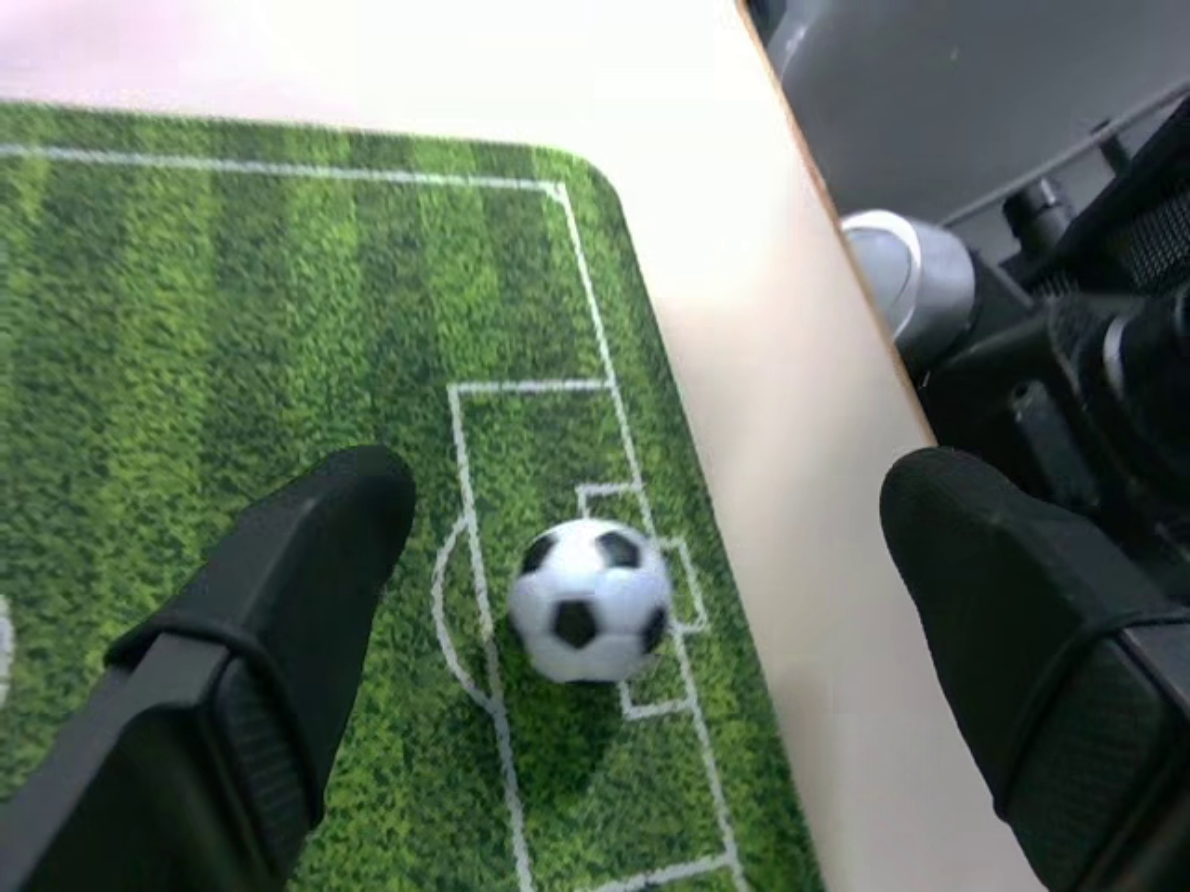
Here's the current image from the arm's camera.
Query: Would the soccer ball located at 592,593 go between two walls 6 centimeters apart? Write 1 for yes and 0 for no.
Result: 1
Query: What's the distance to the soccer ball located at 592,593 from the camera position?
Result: Its depth is about 102 millimeters.
